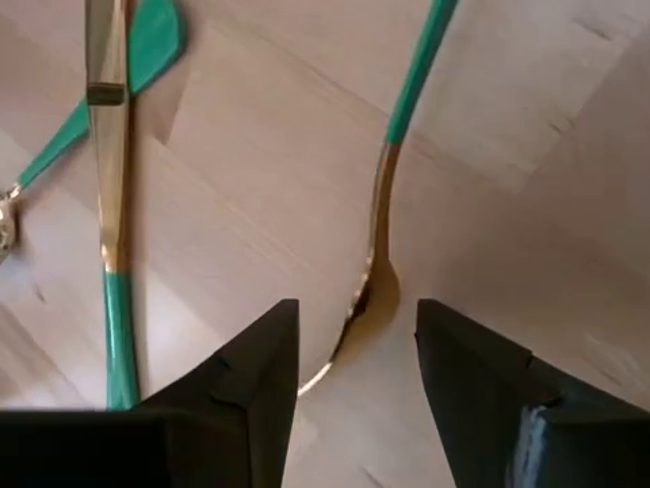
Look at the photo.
Question: So how far is the fork near x=375, y=251 from the point at x=8, y=279 in m?
Answer: Roughly 0.212 m.

Question: Report the depth value at the fork near x=375, y=251. In m, please.
Answer: Roughly 0.120 m.

Question: what depth is the point at x=234, y=319 at
In m, please.
Answer: Roughly 0.153 m.

Question: Could you estimate how far the point at x=8, y=279 is from the camera in m?
Answer: Roughly 0.229 m.

Question: Say whether the point at x=34, y=185 is located less than 0.09 m from the camera that shot this.
Answer: No.

Question: camera to the point at x=646, y=370 distance pls
In m, please.
Answer: Roughly 0.096 m.

Question: Along the viewing direction, how far away is the point at x=570, y=105 in m?
Answer: Roughly 0.091 m.

